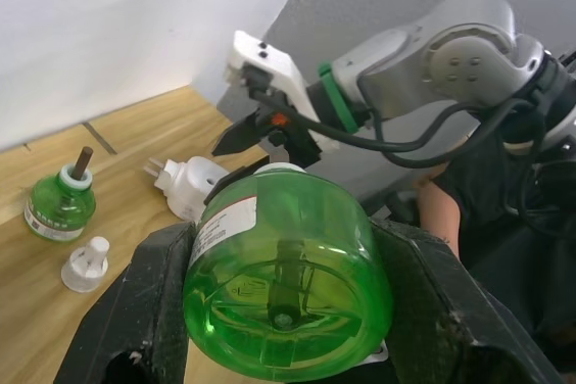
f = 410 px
Which side of the bottle near (288, 300), left or right in the camera view, faces away from the white cap near (84, 270)?
right

If you rotated the image a half turn, which side of the bottle near (288, 300) would the white cap near (84, 270) be on, left or right?
right

Would the bottle near (288, 300) need a longer hook than the white cap near (84, 270) to pull it in to the camera?
no

Someone ordered these by distance from the lens, farthest first: the bottle near (288, 300), then the white cap near (84, 270). Is that wrong or correct?
wrong

